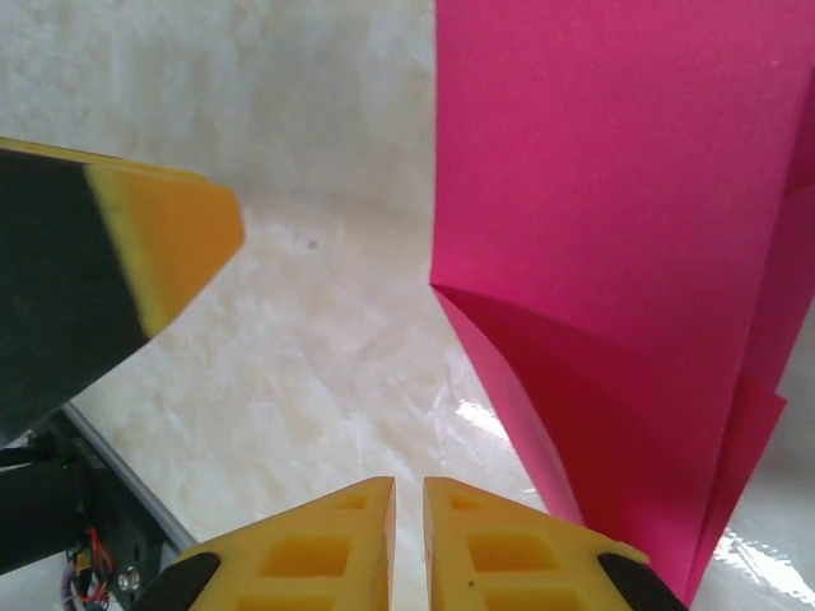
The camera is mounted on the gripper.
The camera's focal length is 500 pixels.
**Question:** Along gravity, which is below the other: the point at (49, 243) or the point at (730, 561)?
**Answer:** The point at (730, 561).

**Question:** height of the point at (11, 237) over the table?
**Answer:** 10.5 centimeters.

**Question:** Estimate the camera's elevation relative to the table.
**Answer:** 13.1 centimeters.

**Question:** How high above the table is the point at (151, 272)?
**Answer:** 8.5 centimeters.

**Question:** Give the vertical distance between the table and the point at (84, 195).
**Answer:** 9.6 centimeters.

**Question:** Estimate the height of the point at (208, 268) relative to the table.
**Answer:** 7.0 centimeters.

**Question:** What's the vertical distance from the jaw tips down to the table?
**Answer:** 5.8 centimeters.

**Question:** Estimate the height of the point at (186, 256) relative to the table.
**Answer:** 7.7 centimeters.

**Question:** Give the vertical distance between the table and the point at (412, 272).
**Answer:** 0.0 centimeters.

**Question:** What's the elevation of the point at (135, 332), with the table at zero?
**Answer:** 8.7 centimeters.

